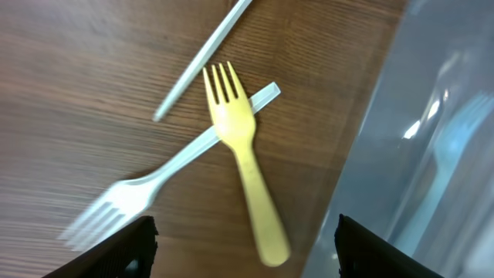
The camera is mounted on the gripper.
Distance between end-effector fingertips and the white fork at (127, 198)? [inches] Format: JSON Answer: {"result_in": 4.5}
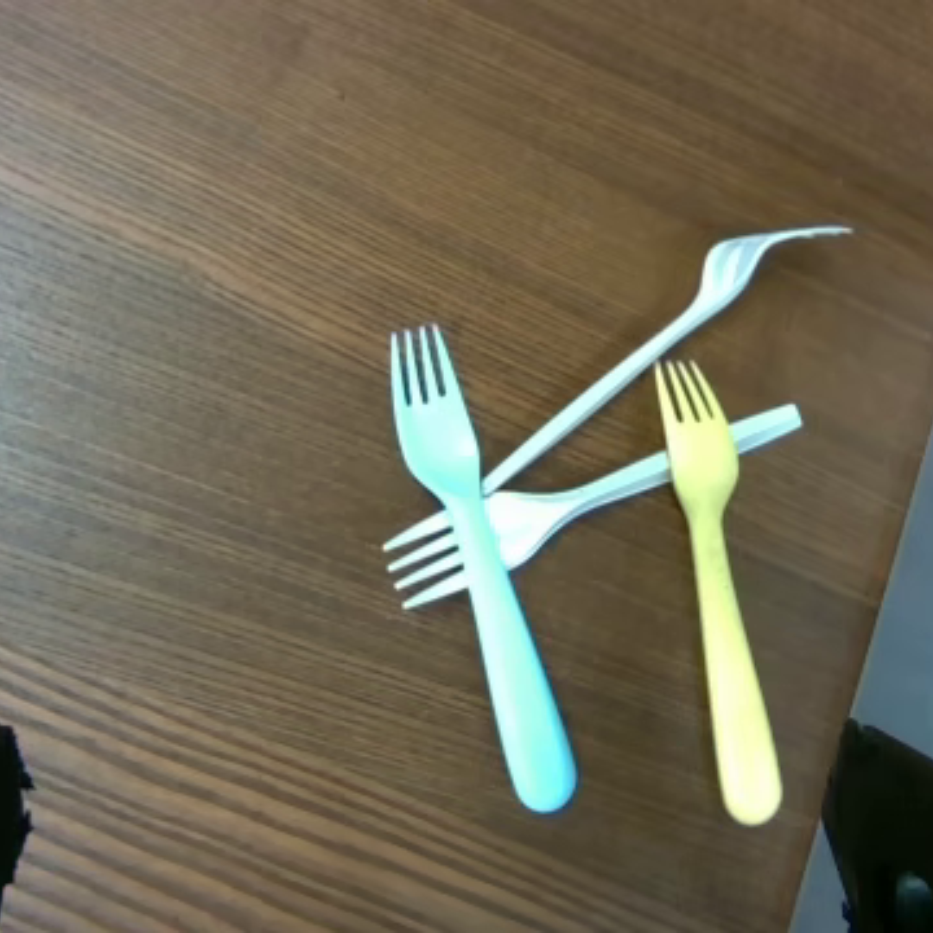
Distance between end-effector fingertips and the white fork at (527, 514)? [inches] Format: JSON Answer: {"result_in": 7.2}
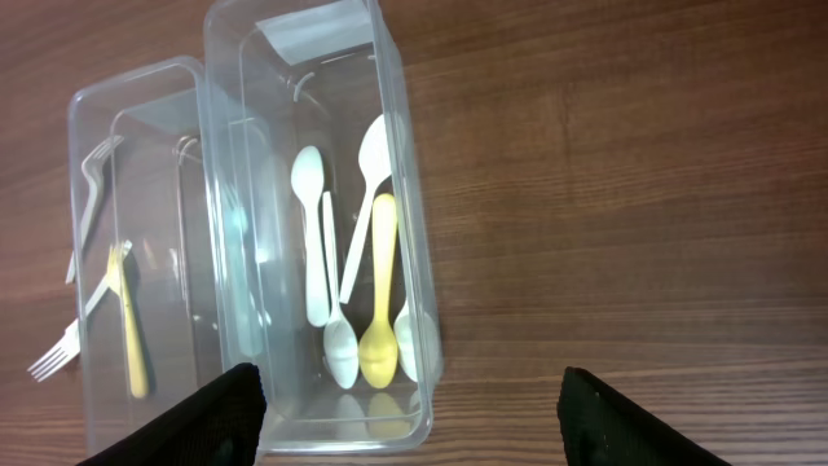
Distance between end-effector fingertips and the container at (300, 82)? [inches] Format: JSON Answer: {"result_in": 14.2}
